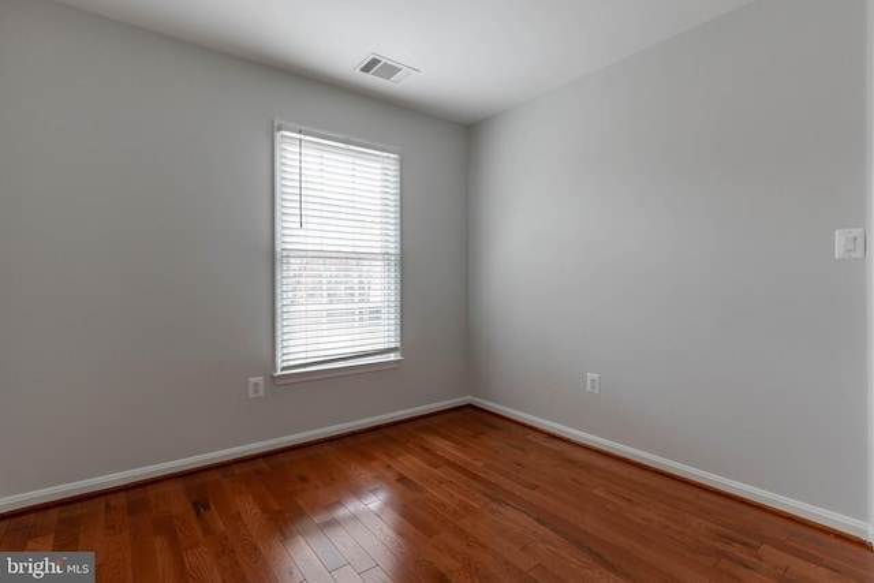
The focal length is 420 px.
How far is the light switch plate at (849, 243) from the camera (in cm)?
185.2
